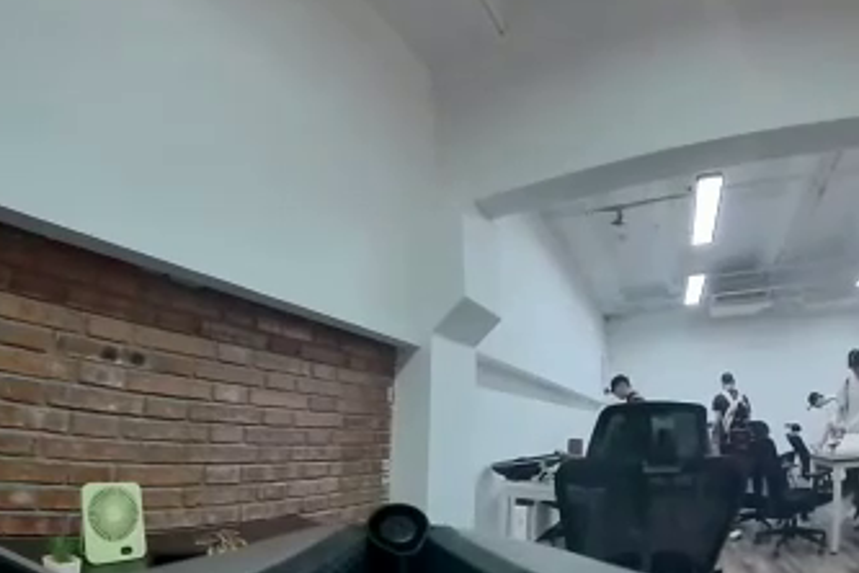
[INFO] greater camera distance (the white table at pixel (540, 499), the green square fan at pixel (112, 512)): The white table
